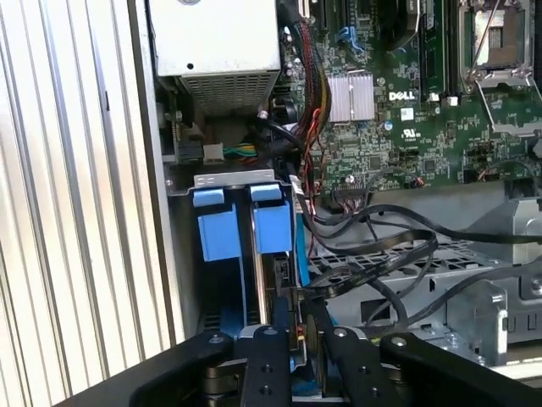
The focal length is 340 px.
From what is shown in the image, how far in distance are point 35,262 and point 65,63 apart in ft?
0.624

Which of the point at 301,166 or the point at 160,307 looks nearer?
the point at 301,166

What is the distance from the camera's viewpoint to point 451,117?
336 millimetres

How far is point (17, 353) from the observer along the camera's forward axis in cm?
32.6

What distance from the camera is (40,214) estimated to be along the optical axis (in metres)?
0.316

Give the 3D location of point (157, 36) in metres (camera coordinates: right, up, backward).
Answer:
(-0.055, 0.084, -0.162)

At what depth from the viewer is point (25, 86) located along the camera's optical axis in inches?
11.95

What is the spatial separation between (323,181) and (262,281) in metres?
0.158

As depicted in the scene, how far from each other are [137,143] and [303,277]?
20.4 cm

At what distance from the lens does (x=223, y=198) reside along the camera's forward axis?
18.3cm

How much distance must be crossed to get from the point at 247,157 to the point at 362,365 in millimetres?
193

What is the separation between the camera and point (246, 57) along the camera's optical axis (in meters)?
0.168

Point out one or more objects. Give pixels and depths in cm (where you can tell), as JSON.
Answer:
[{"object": "metal cage", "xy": [440, 288], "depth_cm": 26.7}, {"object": "disk wire", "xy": [378, 245]}]

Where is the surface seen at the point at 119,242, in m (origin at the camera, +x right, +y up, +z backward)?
(-0.149, -0.034, -0.330)

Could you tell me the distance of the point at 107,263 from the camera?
330 mm

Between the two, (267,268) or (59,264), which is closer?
(267,268)

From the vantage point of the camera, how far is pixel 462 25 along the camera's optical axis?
324 mm
